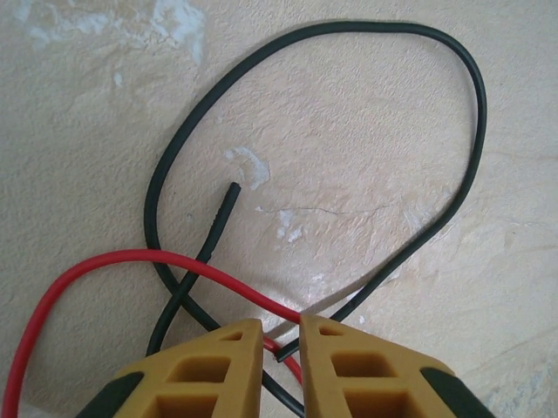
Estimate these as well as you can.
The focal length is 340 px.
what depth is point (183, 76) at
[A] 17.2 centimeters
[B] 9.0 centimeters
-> B
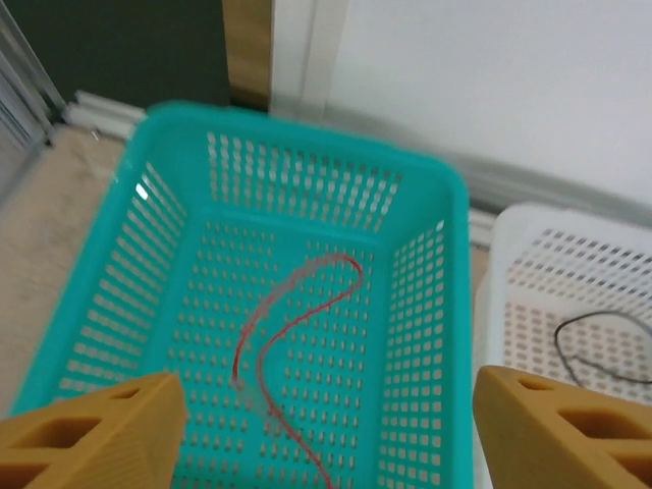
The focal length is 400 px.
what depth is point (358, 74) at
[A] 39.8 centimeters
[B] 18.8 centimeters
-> A
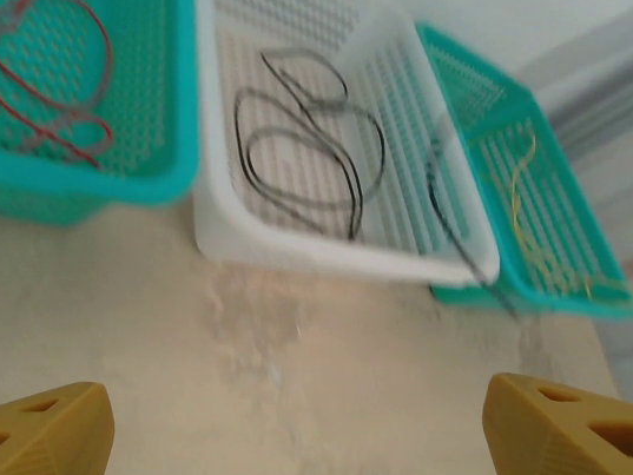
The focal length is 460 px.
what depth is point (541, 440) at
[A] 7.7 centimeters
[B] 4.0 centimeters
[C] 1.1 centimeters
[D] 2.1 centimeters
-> A
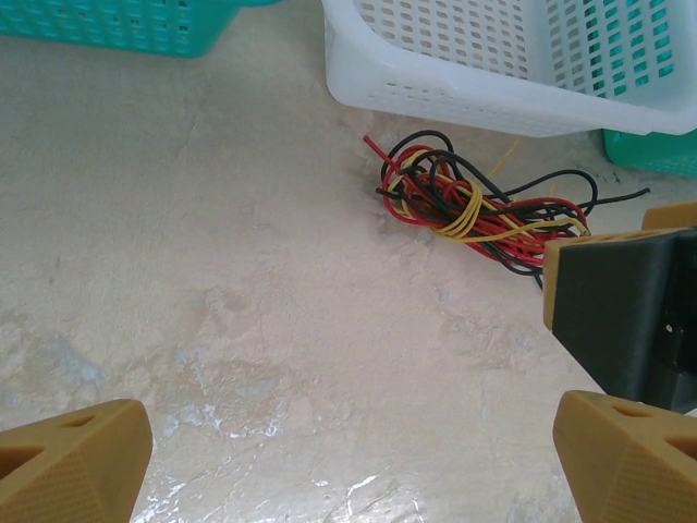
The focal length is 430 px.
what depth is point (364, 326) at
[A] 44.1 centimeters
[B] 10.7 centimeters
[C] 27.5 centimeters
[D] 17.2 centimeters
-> C
